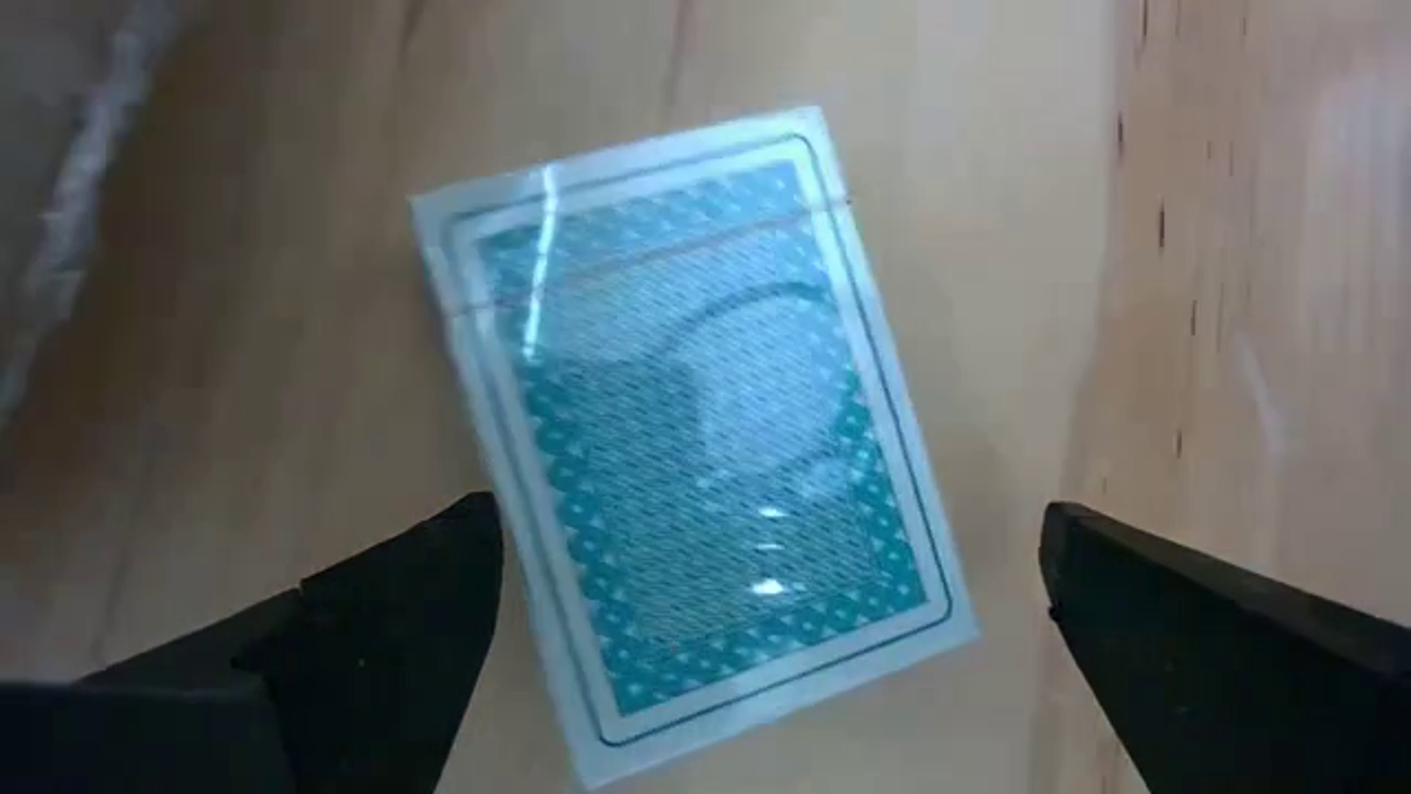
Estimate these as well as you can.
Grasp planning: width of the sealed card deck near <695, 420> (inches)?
2.5 in
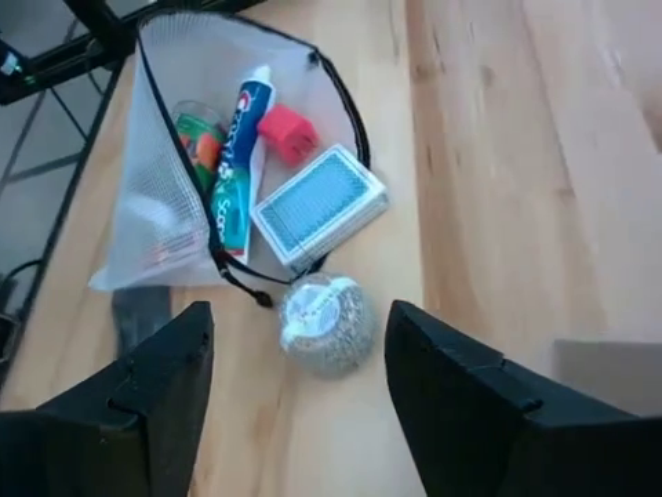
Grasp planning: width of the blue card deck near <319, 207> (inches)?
3.7 in
